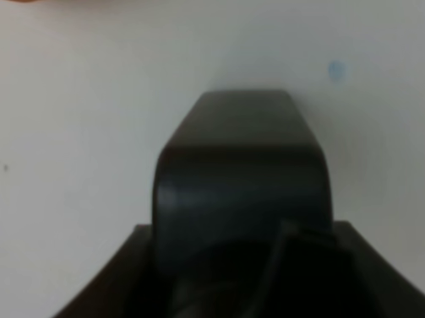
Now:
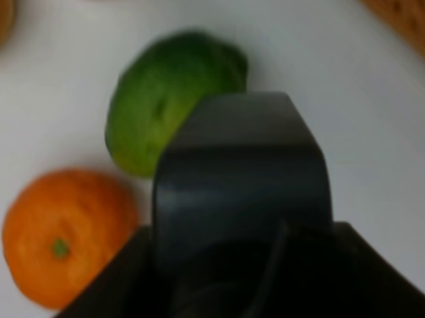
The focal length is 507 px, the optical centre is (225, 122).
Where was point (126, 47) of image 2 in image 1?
out of view
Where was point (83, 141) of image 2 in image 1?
out of view
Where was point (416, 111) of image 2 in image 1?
out of view
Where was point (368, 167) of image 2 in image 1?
out of view
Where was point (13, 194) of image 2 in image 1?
out of view
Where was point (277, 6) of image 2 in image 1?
out of view
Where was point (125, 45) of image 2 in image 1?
out of view
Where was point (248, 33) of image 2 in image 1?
out of view
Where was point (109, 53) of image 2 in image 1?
out of view
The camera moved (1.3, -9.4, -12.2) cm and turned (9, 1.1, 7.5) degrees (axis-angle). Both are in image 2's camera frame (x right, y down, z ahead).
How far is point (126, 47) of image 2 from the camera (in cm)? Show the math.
Match in image 1: out of view, so can't triangulate
Estimated depth ≈ 29.2 cm
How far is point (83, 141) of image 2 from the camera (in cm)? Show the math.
Match in image 1: out of view, so can't triangulate
Estimated depth ≈ 29.5 cm
